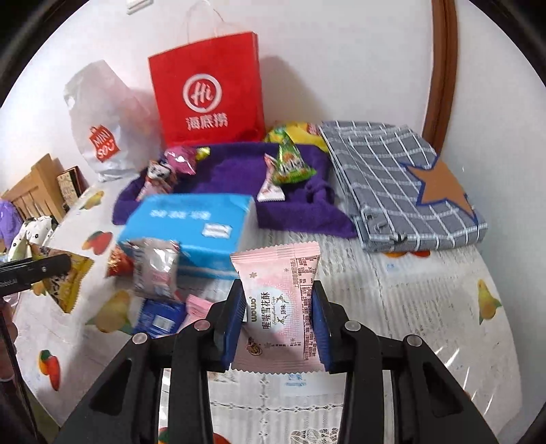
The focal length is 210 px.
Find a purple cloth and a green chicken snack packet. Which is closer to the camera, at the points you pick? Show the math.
Purple cloth: at (234, 167), depth ≈ 39.4 cm
Green chicken snack packet: at (290, 168), depth ≈ 30.5 cm
Comparison: 30.5 < 39.4
Closer to the camera: green chicken snack packet
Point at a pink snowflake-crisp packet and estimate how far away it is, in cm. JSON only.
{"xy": [277, 341], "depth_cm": 9.9}
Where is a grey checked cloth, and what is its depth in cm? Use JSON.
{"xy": [370, 154], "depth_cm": 37.2}
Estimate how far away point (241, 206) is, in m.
0.221
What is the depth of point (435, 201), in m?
0.279
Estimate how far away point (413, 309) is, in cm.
18.4
